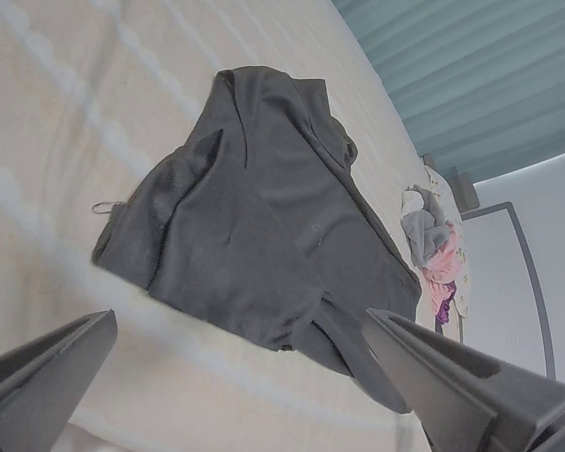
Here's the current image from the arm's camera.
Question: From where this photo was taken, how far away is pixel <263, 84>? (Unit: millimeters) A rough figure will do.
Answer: 290 millimetres

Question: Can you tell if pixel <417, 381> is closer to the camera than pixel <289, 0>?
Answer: Yes

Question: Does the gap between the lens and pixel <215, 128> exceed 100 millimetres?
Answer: Yes

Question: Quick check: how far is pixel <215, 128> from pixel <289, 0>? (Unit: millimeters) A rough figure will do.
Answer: 519 millimetres

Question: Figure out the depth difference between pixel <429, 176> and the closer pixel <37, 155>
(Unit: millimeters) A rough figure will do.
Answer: 1375 millimetres

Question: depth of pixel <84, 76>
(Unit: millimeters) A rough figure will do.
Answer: 131 millimetres

